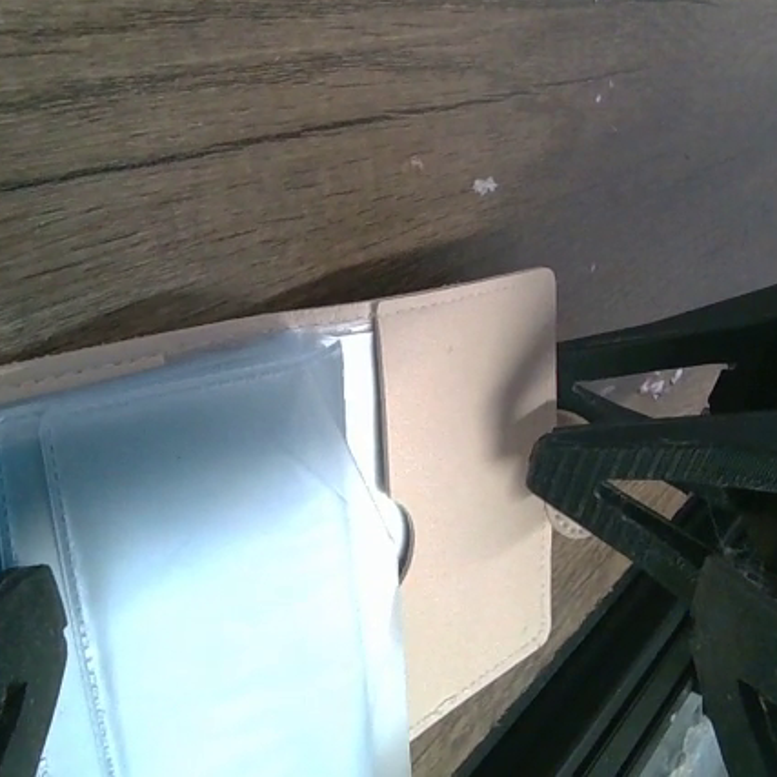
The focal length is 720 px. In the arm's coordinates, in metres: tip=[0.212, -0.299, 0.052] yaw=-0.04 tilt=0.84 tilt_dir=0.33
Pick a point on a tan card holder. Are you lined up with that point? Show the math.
Tan card holder: at (464, 353)
Where the gripper would land if lowered straight down: (249, 543)
Gap right in the picture ≈ 0.060 m
Gap up in the picture ≈ 0.023 m
Picture right, in the arm's axes = (cos(yaw), sin(yaw)) = (cos(-0.04), sin(-0.04)) = (0.999, -0.040)
Picture up, in the arm's axes = (-sin(yaw), cos(yaw)) = (0.040, 0.999)
Move = gap right × picture right + gap up × picture up = 0.060 × (0.999, -0.040) + 0.023 × (0.040, 0.999) = (0.061, 0.021) m
Target = tip + move = (0.212, -0.299) + (0.061, 0.021) = (0.273, -0.278) m
Distance to move = √(0.061² + 0.021²) = 0.065 m
Lined up (within 0.02 m)? 0.065 ≥ 0.02, so no
